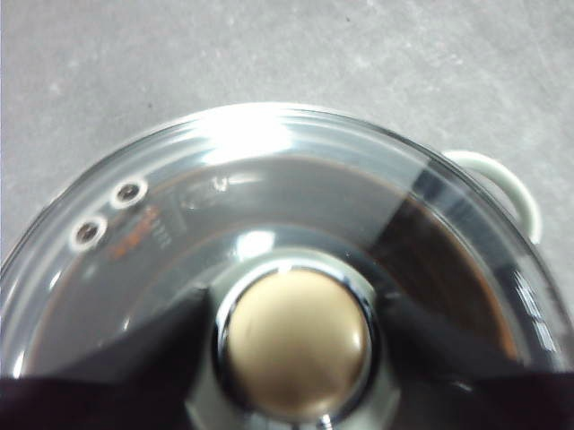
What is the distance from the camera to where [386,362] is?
0.389 ft

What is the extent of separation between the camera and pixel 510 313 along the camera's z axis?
6.75 inches

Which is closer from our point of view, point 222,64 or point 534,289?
point 534,289

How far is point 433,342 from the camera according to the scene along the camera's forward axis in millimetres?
92

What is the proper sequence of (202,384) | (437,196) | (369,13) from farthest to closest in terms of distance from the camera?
(369,13), (437,196), (202,384)

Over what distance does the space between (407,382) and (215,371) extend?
5.3 centimetres

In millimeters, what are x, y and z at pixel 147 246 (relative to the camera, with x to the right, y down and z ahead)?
(-70, 15, 195)

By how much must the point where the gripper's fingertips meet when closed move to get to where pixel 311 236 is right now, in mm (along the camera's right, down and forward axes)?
(9, -16, 75)

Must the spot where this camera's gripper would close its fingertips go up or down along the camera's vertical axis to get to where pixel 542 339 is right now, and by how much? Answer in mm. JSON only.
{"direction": "down", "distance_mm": 24}

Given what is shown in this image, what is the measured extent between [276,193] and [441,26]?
340 mm

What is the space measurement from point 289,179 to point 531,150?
0.28 metres

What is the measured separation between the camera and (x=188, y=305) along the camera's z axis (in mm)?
114

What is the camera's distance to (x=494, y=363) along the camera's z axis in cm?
8.2

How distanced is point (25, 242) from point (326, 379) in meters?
0.15

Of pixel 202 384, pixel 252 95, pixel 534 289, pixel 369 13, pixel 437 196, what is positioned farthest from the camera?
pixel 369 13

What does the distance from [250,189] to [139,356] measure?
0.12 meters

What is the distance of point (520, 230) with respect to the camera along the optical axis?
0.19 m

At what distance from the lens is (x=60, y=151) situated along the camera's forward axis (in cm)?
35.2

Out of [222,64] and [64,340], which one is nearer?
[64,340]

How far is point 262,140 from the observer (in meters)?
0.20

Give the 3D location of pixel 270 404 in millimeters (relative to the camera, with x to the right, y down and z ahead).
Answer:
(-6, 51, 110)

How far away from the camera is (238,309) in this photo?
0.12 metres

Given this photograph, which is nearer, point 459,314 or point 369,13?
point 459,314

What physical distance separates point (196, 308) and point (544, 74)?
442 mm

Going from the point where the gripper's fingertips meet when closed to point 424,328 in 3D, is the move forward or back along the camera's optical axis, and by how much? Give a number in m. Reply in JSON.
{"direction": "back", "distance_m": 0.034}

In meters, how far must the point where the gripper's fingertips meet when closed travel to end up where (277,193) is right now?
0.08

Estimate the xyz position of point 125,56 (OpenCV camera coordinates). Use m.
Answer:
(-0.163, -0.154, 0.397)
